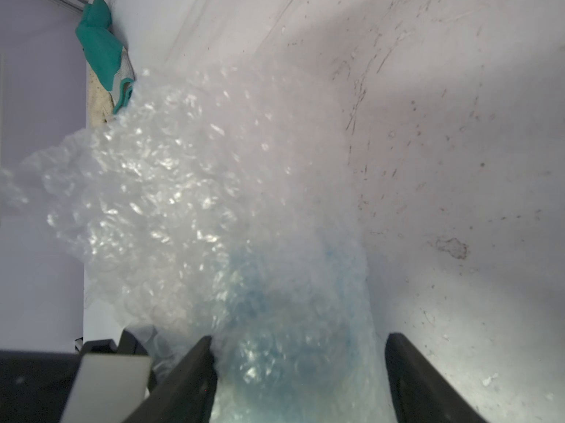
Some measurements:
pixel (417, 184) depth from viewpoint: 13 cm
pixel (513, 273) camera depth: 10 cm
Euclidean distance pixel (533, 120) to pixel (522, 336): 9 cm
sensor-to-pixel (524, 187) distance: 10 cm
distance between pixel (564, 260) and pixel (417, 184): 7 cm
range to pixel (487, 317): 11 cm
